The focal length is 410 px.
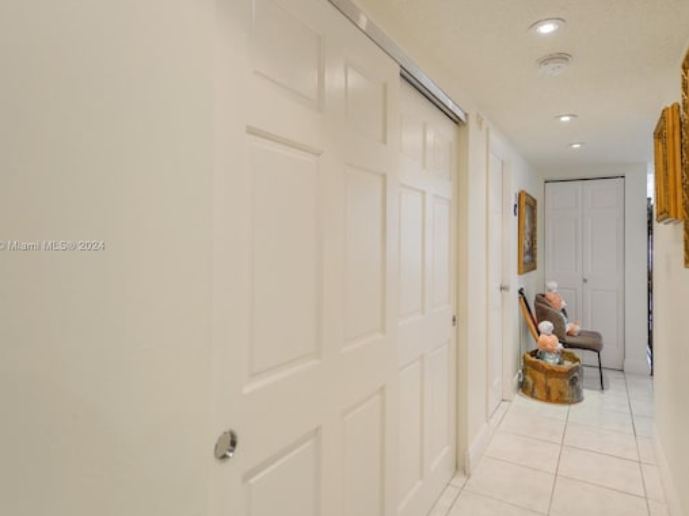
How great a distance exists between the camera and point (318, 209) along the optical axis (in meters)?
1.23

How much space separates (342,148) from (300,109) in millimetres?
219

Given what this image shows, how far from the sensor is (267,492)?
108cm

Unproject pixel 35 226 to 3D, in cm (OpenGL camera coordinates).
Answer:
(-46, 5, -64)

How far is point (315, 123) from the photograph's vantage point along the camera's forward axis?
120 centimetres

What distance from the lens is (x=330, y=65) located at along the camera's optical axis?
125 centimetres

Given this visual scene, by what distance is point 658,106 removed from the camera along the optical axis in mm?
2483

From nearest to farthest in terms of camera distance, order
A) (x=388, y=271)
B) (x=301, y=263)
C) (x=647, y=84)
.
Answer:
(x=301, y=263)
(x=388, y=271)
(x=647, y=84)

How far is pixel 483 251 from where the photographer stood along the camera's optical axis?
2740 millimetres

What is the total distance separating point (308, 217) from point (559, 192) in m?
4.40

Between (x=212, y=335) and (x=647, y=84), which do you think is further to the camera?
(x=647, y=84)

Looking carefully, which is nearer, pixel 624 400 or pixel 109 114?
pixel 109 114

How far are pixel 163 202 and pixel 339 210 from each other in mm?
618

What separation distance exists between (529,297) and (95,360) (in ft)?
14.4

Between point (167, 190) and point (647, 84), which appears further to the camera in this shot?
point (647, 84)

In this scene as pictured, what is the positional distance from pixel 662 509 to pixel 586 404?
143 centimetres

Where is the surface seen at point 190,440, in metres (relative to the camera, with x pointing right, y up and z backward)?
(-0.31, -0.37, -0.86)

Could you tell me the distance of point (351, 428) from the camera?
1.42 metres

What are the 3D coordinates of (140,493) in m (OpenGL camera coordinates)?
(-0.36, -0.42, -0.77)

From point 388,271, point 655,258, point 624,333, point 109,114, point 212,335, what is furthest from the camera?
point 624,333

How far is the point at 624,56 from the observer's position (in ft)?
6.14

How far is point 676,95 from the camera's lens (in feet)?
6.41

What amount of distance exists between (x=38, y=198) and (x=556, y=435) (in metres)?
3.31
